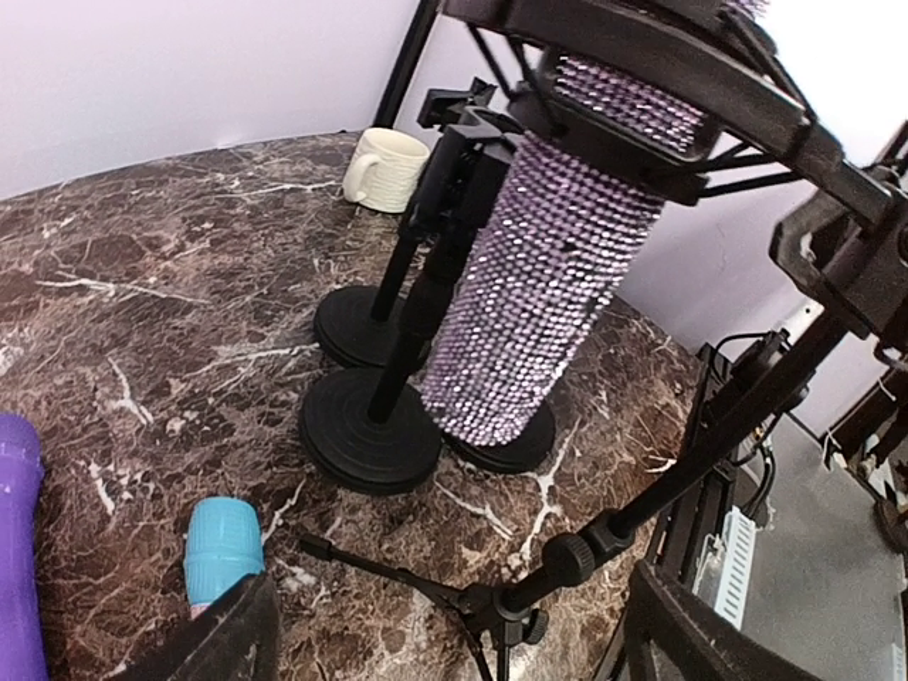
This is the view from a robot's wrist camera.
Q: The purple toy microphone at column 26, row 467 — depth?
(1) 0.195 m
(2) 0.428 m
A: (1) 0.195 m
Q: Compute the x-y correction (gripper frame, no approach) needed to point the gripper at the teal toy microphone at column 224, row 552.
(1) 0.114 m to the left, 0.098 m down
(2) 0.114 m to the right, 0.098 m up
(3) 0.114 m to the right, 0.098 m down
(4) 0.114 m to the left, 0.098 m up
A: (1) 0.114 m to the left, 0.098 m down
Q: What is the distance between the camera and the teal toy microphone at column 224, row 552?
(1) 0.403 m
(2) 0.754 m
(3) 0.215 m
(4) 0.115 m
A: (3) 0.215 m
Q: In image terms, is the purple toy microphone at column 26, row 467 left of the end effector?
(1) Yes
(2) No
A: (1) Yes
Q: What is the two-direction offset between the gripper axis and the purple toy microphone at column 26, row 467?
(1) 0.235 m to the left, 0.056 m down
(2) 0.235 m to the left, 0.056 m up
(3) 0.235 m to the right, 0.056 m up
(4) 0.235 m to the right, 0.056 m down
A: (1) 0.235 m to the left, 0.056 m down
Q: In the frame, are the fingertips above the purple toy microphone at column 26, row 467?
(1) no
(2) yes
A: (1) no
